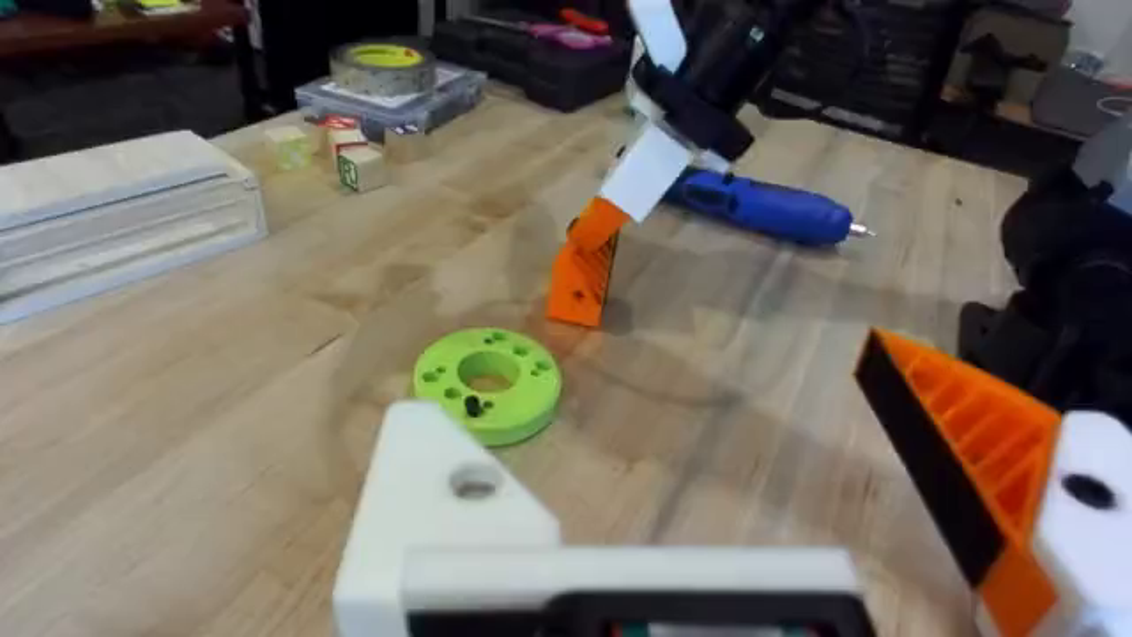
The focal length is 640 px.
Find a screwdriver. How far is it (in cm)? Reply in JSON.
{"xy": [796, 214], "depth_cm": 57.6}
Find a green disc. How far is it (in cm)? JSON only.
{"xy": [485, 370], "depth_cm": 40.7}
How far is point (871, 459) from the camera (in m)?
0.393
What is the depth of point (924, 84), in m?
1.568
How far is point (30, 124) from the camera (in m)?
2.539
